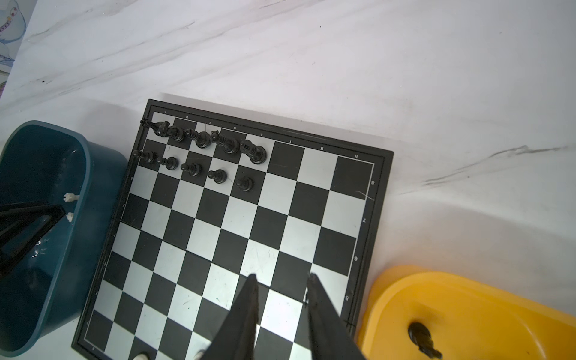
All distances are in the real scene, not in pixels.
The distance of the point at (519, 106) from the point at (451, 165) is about 8.2 cm.
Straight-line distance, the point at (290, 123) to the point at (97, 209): 25.9 cm.
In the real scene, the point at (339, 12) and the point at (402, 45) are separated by 8.8 cm, point to point.
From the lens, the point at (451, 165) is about 20.5 cm away.
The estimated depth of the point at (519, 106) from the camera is 19.8 cm.
